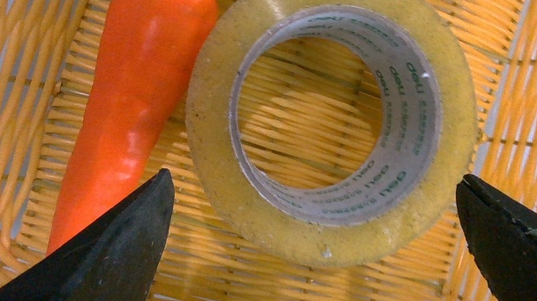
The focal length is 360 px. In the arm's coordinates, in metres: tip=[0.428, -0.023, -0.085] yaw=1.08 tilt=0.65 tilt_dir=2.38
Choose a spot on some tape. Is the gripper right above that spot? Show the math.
Tape: at (326, 233)
Going straight down, the gripper lands at: (265, 168)
Error right in the image ≈ 0.014 m
Error up in the image ≈ -0.020 m
Image right, in the arm's axes = (cos(yaw), sin(yaw)) = (cos(1.08), sin(1.08)) = (0.471, 0.882)
Image up, in the arm's axes = (-sin(yaw), cos(yaw)) = (-0.882, 0.471)
Move = error right * image right + error up * image up = 0.014 * (0.471, 0.882) + (-0.020) * (-0.882, 0.471) = (0.024, 0.003) m
Target = tip + move = (0.428, -0.023) + (0.024, 0.003) = (0.452, -0.020) m
Distance to move = sqrt(0.024^2 + 0.003^2) = 0.024 m
Lined up (within 0.02 m)? 0.024 >= 0.02, so no
